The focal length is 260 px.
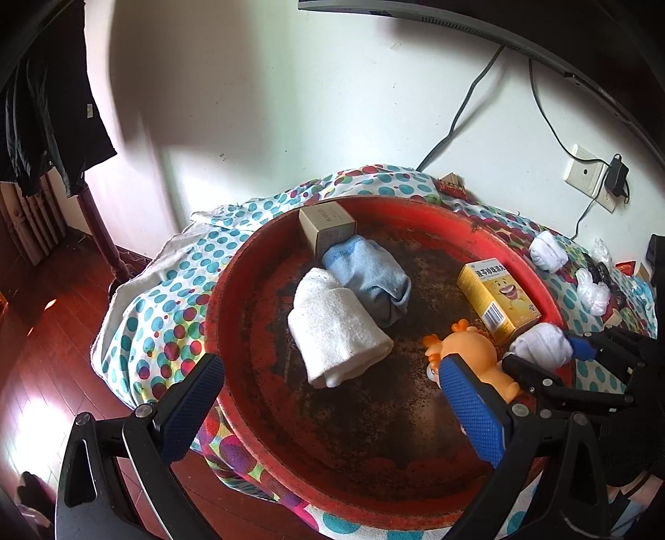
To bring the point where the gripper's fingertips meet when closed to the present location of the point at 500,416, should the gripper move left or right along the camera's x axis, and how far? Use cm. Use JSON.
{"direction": "right", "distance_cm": 5.5}

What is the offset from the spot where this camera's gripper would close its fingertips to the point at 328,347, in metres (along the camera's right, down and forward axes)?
(-0.002, 0.004, 0.019)

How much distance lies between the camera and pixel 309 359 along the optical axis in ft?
0.500

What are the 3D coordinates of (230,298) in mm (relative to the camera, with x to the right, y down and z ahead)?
(-79, 13, 189)

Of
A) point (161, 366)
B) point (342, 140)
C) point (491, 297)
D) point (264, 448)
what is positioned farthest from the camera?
point (342, 140)

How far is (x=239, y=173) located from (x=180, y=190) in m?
0.250

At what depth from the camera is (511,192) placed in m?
0.385

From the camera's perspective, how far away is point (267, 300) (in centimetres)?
22.5

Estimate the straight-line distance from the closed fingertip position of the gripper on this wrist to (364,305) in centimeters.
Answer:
5.8

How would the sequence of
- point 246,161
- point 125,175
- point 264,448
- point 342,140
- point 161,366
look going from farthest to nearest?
point 125,175 → point 246,161 → point 342,140 → point 161,366 → point 264,448

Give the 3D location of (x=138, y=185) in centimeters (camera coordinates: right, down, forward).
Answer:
(-69.1, -34.6, 67.7)

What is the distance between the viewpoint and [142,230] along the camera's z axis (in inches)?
33.55

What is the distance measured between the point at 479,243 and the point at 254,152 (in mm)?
483

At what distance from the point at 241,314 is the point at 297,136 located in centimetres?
40.5

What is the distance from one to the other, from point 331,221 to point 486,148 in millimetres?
351

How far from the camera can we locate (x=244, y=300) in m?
0.214

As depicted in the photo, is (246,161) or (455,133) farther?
(246,161)

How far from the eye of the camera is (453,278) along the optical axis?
10.32 inches

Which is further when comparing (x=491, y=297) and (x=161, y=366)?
(x=161, y=366)

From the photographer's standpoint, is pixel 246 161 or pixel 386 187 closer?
pixel 386 187

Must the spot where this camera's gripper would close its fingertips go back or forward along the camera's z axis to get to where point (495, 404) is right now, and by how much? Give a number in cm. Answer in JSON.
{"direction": "back", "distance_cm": 6.3}

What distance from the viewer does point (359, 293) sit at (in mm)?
182

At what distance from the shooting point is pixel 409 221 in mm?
315

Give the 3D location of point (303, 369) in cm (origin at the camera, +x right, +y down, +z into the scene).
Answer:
(-2.1, 6.5, 18.1)

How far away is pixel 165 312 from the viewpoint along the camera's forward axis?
32.1cm

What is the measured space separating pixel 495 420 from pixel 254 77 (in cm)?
59.2

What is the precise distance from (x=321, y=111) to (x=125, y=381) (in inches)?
22.13
